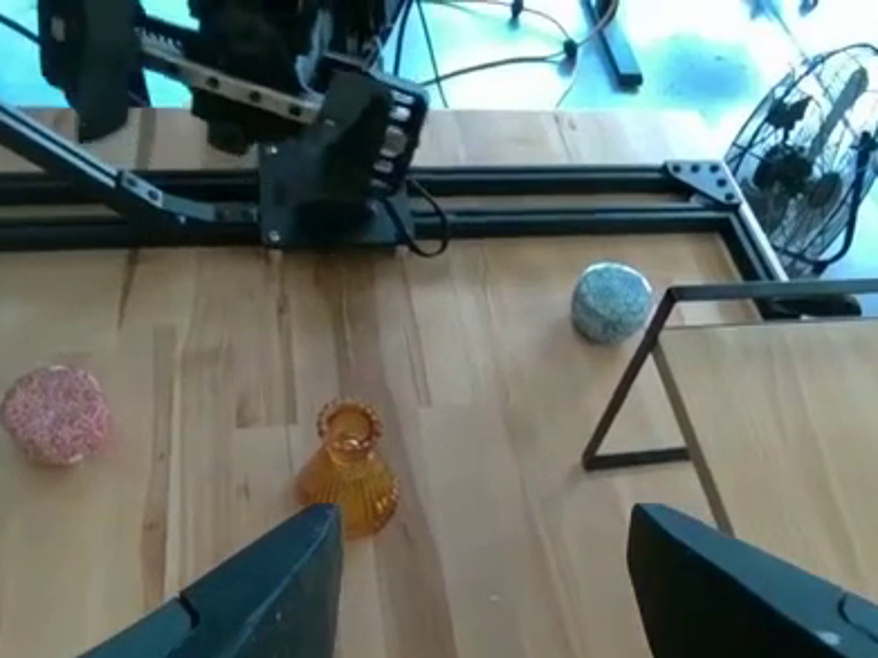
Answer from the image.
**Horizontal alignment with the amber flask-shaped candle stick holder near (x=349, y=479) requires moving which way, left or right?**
left

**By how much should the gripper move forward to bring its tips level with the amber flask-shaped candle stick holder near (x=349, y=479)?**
318 millimetres

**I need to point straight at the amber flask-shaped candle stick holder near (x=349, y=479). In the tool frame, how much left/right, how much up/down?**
62 millimetres to the left, 150 millimetres down

